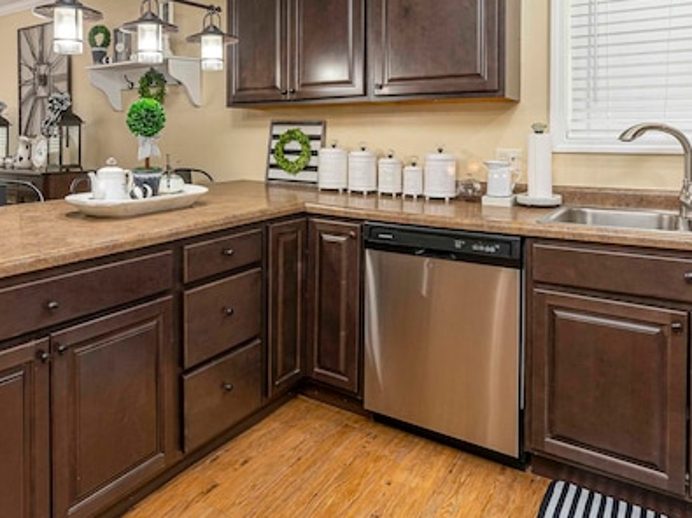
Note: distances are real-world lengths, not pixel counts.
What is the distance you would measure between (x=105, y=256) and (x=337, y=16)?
1.84 metres

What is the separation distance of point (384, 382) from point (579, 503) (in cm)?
79

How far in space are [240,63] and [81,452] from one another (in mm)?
2334

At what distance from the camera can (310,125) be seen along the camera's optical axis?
3.55 meters

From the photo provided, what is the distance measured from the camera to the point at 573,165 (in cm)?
284

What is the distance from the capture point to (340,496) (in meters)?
2.16

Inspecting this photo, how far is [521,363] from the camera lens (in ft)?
7.51

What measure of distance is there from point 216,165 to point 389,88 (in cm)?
156

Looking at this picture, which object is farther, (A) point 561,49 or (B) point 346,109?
(B) point 346,109

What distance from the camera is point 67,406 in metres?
1.63

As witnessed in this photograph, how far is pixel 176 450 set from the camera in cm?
208

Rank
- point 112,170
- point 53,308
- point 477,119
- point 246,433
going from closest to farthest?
point 53,308, point 112,170, point 246,433, point 477,119

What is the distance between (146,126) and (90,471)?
1208 mm

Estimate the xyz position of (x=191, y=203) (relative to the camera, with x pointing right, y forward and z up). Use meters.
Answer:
(-0.64, 2.46, 0.23)

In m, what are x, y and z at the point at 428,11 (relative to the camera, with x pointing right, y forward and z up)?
(0.36, 2.70, 1.10)

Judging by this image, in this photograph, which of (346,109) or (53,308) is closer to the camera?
(53,308)

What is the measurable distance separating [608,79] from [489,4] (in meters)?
0.62

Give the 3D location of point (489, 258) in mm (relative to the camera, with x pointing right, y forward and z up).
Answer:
(509, 2268, 7)

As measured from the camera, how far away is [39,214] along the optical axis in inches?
84.3

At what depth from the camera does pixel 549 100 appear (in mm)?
2834

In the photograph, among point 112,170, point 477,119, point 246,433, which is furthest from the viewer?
point 477,119

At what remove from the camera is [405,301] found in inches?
97.4
